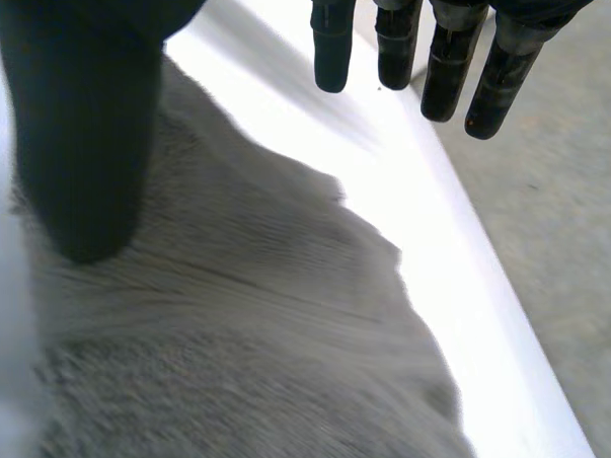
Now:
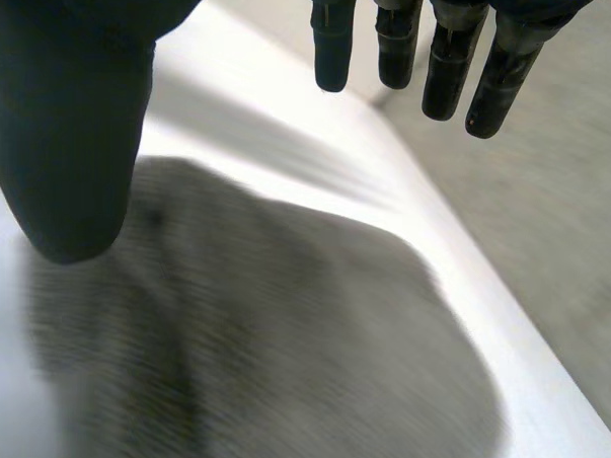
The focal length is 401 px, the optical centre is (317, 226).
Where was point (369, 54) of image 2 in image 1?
out of view
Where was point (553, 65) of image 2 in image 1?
out of view
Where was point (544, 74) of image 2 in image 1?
out of view
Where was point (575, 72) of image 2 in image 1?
out of view
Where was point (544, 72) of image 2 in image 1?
out of view
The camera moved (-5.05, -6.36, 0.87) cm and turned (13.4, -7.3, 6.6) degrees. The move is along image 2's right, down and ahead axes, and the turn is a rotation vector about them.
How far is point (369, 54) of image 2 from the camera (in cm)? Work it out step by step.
Same point in image 1: out of view, so can't triangulate
Estimated depth ≈ 82.4 cm
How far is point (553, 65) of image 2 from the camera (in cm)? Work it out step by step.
Same point in image 1: out of view, so can't triangulate
Estimated depth ≈ 68.1 cm
